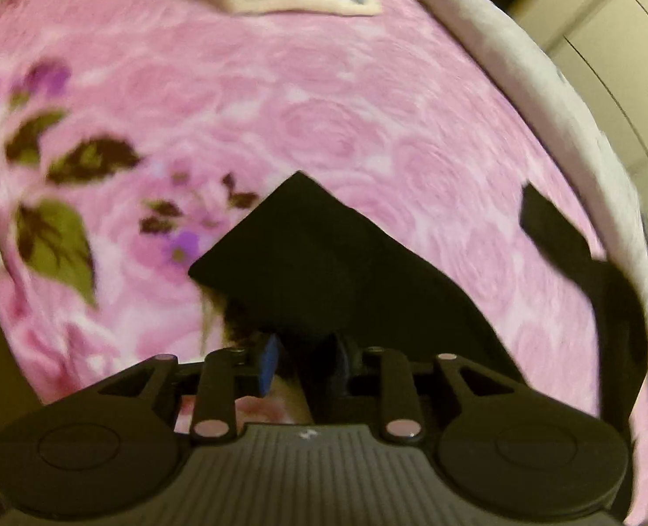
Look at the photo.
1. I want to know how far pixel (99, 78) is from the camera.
18.5 cm
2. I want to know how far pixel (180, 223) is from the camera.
18.2 cm
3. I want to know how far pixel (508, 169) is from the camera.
42.4 cm
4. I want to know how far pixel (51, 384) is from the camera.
11.7 cm
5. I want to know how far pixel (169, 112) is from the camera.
20.4 cm
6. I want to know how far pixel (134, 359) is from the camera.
13.9 cm
